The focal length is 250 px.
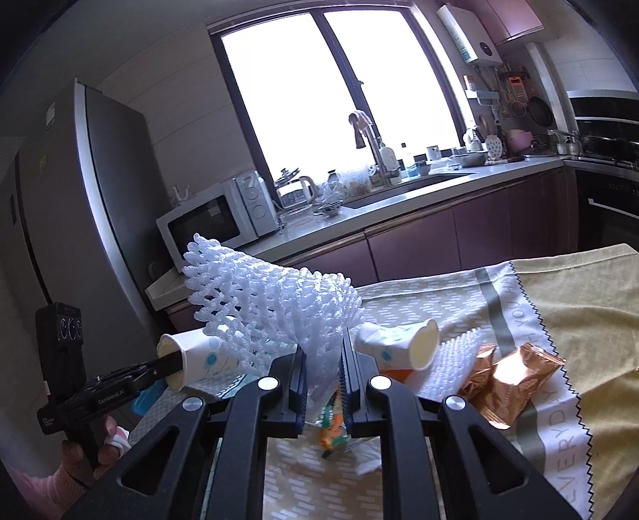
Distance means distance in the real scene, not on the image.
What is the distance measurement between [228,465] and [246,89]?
1593 mm

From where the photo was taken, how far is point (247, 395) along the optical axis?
71 millimetres

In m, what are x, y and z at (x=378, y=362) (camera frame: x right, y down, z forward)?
(0.056, 0.083, 0.225)

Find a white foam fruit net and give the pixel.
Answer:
[272, 308]

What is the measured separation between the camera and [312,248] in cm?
73.6

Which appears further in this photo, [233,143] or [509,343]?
[233,143]

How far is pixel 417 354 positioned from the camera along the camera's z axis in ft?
0.658

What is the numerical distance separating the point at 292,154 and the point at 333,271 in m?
0.857

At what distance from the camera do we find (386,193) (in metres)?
1.129

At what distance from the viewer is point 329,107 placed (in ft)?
3.886

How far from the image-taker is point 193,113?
97.0 cm

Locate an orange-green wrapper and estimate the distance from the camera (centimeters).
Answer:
(332, 430), 19.5 centimeters

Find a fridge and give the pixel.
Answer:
[80, 208]

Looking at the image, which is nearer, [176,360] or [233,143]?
[176,360]

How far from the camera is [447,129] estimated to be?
1.324 metres

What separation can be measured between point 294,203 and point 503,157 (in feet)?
4.652

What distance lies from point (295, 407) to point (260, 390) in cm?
1.3

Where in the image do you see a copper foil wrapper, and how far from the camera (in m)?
[507, 380], 0.168 m

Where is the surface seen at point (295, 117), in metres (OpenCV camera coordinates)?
(-0.146, -0.907, 1.183)

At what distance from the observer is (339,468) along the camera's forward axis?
17.2 centimetres

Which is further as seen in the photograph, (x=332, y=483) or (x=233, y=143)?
(x=233, y=143)
